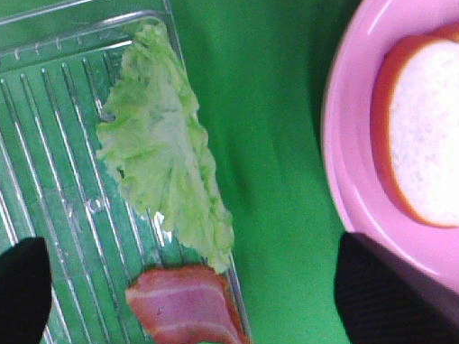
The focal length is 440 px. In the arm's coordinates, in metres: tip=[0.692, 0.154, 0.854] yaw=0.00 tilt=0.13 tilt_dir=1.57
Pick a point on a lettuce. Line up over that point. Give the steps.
Lettuce: pixel (154, 151)
Going straight down, the gripper lands at: (188, 167)
Gap right in the image ≈ -0.017 m
Gap up in the image ≈ 0.004 m
Image right, in the arm's axes = (cos(yaw), sin(yaw)) = (cos(0.00), sin(0.00)) = (1.000, 0.000)
Image up, in the arm's axes = (-sin(yaw), cos(yaw)) = (0.000, 1.000)
Move = gap right * image right + gap up * image up = -0.017 * (1.000, 0.000) + 0.004 * (0.000, 1.000) = (-0.017, 0.004) m
Goal = tip + move = (0.692, 0.154) + (-0.017, 0.004) = (0.675, 0.158) m
Distance to move = sqrt((-0.017)^2 + 0.004^2) = 0.017 m
Lined up to begin with (within 0.02 m)? 0.017 < 0.02, so yes
